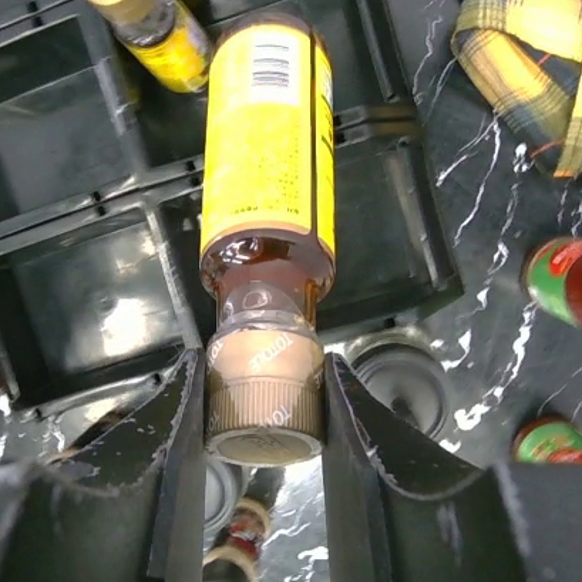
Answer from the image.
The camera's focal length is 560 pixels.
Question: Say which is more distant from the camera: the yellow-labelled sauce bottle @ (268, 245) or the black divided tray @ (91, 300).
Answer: black divided tray

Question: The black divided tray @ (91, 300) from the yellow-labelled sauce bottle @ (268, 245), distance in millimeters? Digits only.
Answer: 327

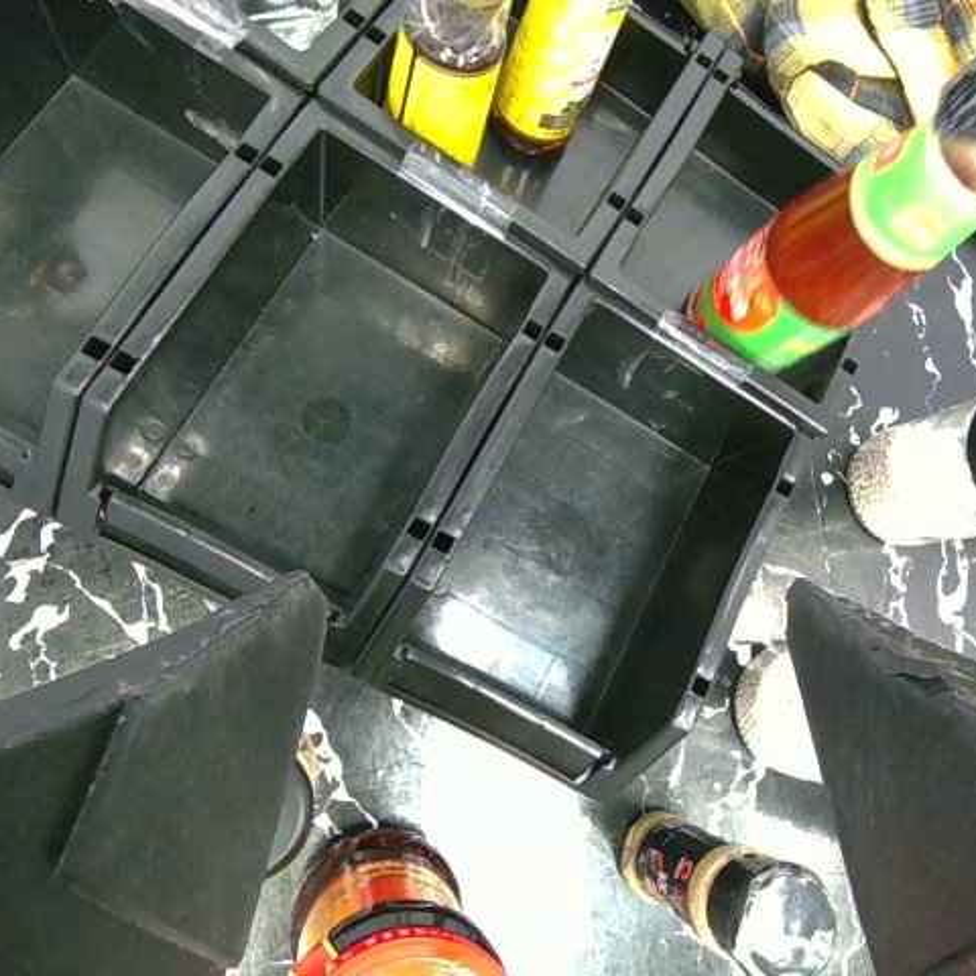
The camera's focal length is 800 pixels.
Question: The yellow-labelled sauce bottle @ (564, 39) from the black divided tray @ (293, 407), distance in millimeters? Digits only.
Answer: 194

